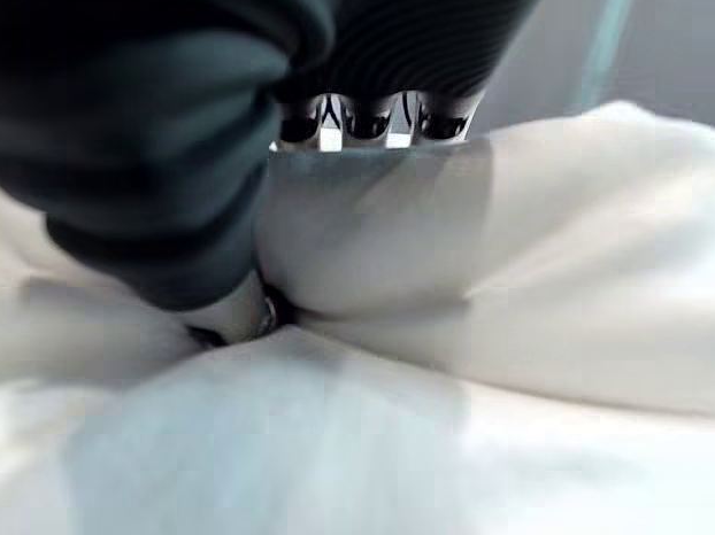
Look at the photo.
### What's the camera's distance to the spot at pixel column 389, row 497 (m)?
Close to 0.082 m.

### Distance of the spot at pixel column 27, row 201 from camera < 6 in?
yes

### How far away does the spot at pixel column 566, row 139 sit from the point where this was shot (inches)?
3.7 in, roughly.

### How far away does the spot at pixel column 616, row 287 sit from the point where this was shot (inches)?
Roughly 3.9 in from the viewpoint.

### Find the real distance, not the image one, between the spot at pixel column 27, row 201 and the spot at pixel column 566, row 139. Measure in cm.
Estimated: 11.7 cm.

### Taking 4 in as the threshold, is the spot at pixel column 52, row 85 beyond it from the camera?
no

